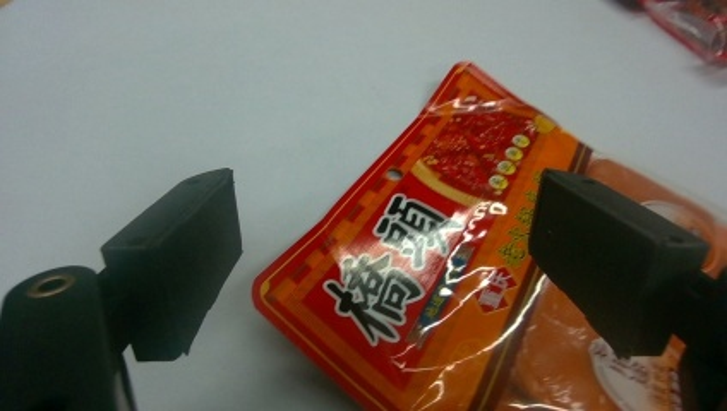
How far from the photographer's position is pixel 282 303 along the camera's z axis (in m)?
0.120

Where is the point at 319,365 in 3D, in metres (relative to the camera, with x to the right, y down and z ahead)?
(-0.014, 0.050, 0.116)

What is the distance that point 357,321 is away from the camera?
0.128 metres

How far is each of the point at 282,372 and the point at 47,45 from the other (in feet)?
0.708

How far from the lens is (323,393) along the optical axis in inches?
4.93

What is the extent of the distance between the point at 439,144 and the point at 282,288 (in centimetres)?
11.1

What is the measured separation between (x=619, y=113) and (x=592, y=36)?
90 mm

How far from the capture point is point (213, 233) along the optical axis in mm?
87

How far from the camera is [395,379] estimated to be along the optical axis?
11.9cm

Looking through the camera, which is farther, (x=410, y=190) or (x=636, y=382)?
(x=410, y=190)

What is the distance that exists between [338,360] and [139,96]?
0.165 metres

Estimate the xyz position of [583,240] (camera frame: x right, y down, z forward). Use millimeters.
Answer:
(49, 8, 82)

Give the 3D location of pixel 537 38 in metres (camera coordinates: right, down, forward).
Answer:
(0.128, -0.124, 0.273)

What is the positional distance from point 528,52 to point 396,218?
184 millimetres

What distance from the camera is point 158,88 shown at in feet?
0.635

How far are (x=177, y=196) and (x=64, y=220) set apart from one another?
96 millimetres

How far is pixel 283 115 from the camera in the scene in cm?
19.4

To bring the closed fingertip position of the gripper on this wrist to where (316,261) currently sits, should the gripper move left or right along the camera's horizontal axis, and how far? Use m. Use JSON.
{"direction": "left", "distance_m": 0.022}

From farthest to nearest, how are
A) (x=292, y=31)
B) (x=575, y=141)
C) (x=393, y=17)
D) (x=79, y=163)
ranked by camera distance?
1. (x=393, y=17)
2. (x=292, y=31)
3. (x=575, y=141)
4. (x=79, y=163)

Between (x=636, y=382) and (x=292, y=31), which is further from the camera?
(x=292, y=31)

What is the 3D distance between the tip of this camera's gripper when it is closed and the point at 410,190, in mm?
64

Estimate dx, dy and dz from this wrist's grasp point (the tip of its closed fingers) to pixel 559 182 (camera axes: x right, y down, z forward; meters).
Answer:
(0.042, -0.001, -0.019)

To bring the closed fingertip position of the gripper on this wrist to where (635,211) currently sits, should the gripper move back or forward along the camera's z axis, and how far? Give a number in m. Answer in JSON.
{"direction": "back", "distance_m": 0.032}

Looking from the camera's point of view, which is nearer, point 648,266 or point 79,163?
point 648,266

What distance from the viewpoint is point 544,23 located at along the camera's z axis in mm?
288

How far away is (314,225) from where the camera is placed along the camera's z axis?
0.527ft

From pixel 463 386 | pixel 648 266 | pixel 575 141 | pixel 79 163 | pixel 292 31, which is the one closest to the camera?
pixel 648 266
